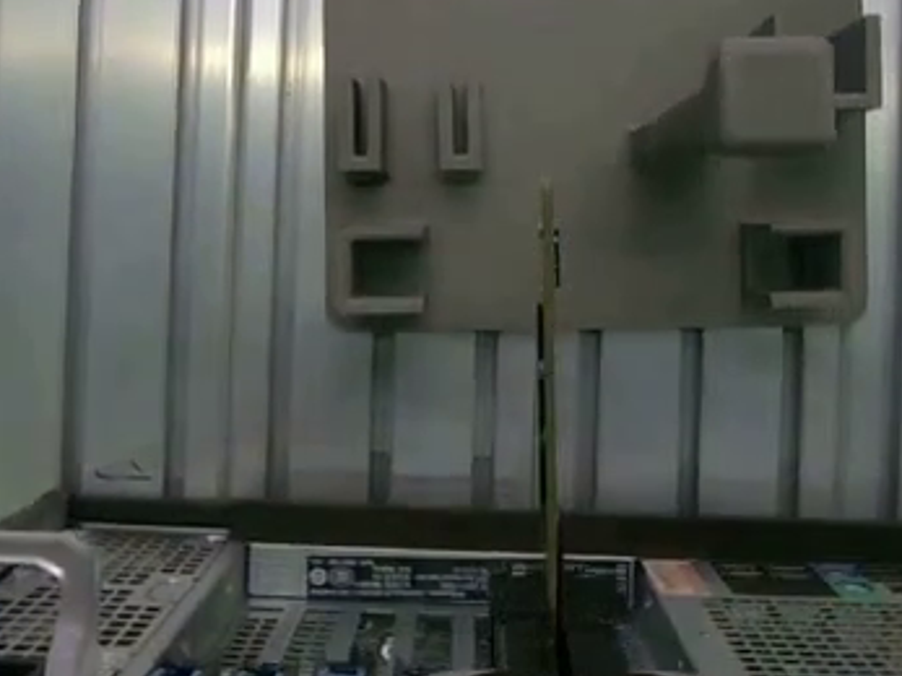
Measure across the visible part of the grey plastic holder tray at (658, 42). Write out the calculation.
Physical span ≈ 20.2 cm
Opposite edges: (326, 49), (877, 39)
Apparent span = sqrt((877 - 326)^2 + (49 - 39)^2) = 551 px
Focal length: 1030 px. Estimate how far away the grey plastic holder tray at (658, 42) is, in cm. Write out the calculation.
Distance from the camera = focal length * physical span / apparent span = 1030 * 20.2 / 551 = 37.8 cm
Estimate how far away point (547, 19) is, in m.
0.39
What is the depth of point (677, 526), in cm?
37.9
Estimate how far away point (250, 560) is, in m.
0.38
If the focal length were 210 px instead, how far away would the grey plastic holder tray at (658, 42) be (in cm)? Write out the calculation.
Distance from the camera = focal length * physical span / apparent span = 210 * 20.2 / 551 = 7.7 cm
